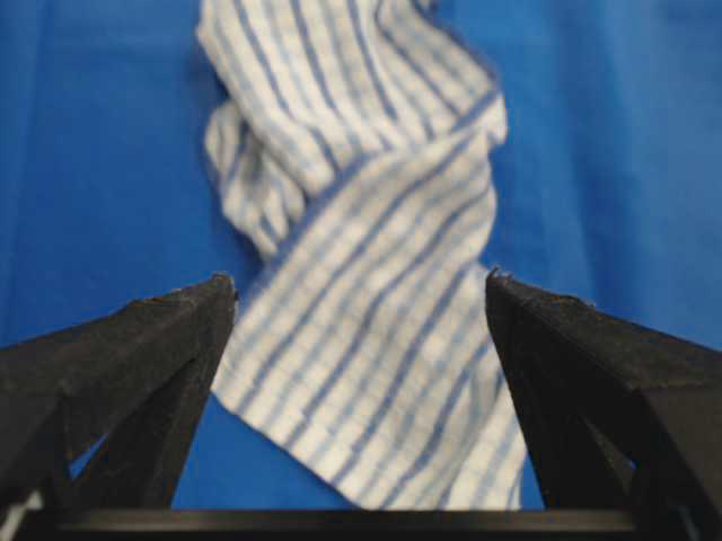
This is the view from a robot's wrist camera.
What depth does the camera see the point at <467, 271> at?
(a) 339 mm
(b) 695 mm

a

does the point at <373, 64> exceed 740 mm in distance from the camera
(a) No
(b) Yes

a

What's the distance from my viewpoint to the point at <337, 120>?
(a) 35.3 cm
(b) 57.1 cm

a

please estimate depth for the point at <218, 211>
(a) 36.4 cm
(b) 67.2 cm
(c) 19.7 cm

a

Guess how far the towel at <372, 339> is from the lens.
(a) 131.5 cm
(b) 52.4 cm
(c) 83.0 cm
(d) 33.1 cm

d

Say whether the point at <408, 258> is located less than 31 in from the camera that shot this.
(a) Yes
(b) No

a

